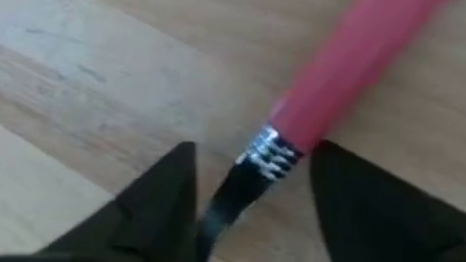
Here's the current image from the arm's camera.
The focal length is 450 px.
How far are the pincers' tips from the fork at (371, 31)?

0.041 m

